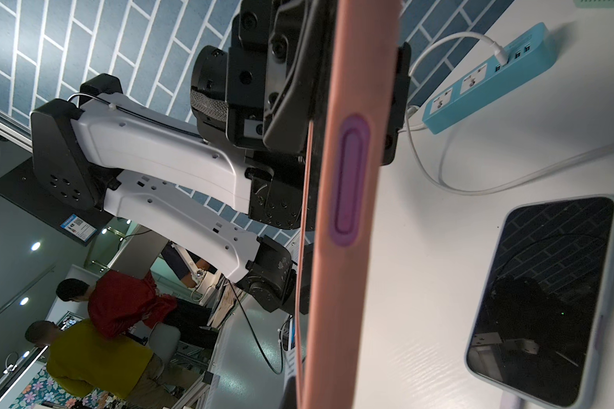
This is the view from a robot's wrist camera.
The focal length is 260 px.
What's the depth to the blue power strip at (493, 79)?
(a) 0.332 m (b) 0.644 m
(a)
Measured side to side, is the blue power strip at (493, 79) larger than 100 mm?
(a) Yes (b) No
(b)
